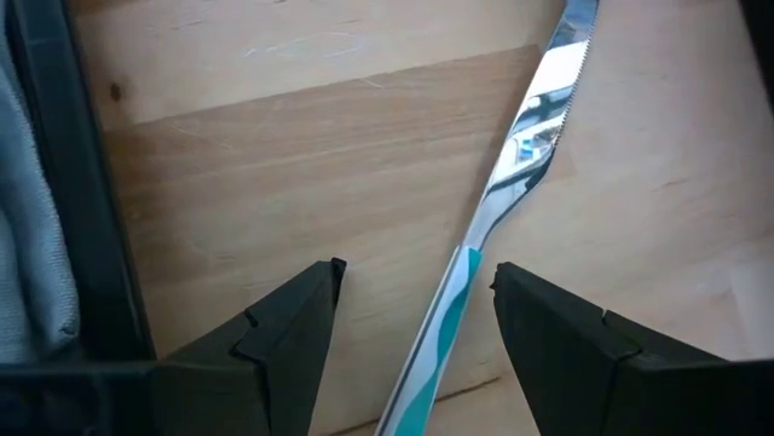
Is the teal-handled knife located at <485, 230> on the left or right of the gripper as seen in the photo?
right
